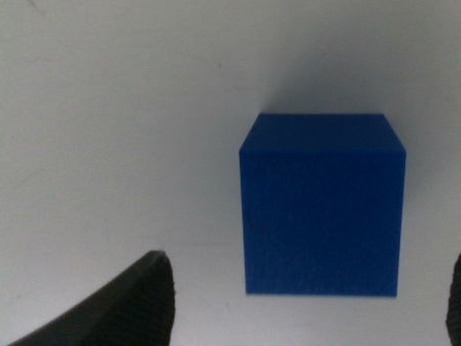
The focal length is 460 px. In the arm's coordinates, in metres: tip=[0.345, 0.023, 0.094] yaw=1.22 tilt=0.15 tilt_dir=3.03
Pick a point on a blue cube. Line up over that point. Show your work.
Blue cube: at (323, 204)
Spot straight below the gripper: (308, 253)
Error right in the picture ≈ 0.005 m
Error up in the picture ≈ 0.016 m
Picture right, in the arm's axes = (cos(yaw), sin(yaw)) = (cos(1.22), sin(1.22)) = (0.344, 0.939)
Picture up, in the arm's axes = (-sin(yaw), cos(yaw)) = (-0.939, 0.344)
Move = error right × picture right + error up × picture up = 0.005 × (0.344, 0.939) + 0.016 × (-0.939, 0.344) = (-0.013, 0.010) m
Goal = tip + move = (0.345, 0.023) + (-0.013, 0.010) = (0.332, 0.033) m
Length of the move = √((-0.013)² + 0.010²) = 0.016 m
Already lined up (within 0.02 m)? 0.016 < 0.02, so yes
